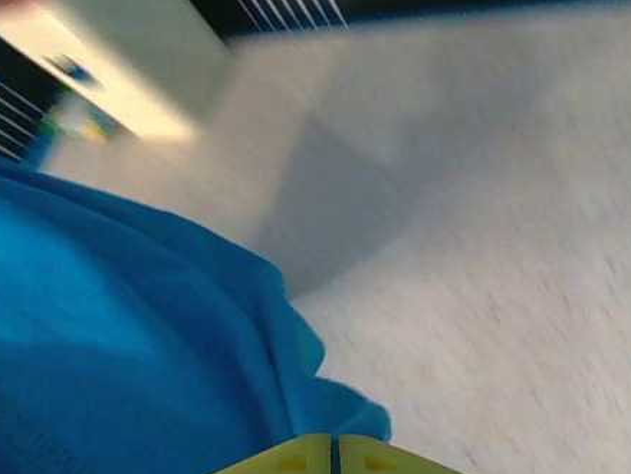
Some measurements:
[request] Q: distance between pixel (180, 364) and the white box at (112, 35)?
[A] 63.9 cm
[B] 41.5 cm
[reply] [B] 41.5 cm
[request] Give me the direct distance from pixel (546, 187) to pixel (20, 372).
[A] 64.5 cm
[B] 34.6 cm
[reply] [B] 34.6 cm
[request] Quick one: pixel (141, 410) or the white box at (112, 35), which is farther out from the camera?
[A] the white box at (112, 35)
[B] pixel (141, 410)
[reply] [A] the white box at (112, 35)
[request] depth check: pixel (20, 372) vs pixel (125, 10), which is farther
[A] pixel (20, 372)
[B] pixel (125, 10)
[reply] [B] pixel (125, 10)
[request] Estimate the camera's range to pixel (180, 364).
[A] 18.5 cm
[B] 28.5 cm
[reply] [A] 18.5 cm
